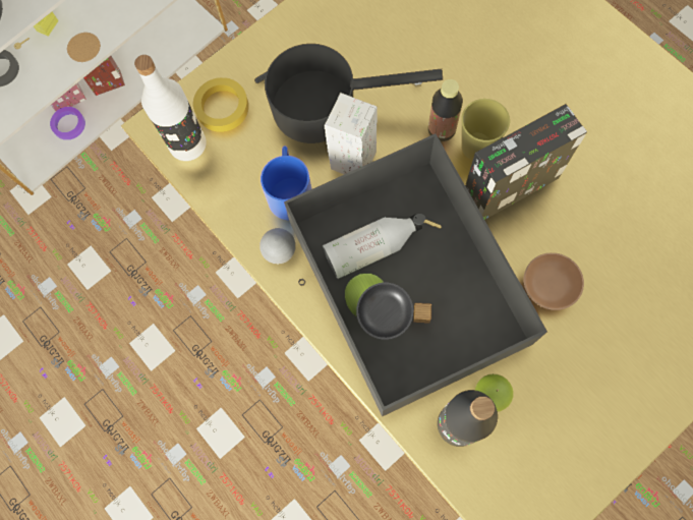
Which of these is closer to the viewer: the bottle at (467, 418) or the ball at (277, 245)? the bottle
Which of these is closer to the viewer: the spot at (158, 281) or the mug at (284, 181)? the mug at (284, 181)
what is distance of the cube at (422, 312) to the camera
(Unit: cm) approx. 133 cm
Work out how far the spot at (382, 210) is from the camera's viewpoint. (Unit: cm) approx. 142 cm
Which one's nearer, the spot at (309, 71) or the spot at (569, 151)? the spot at (569, 151)
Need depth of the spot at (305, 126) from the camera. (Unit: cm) approx. 140 cm
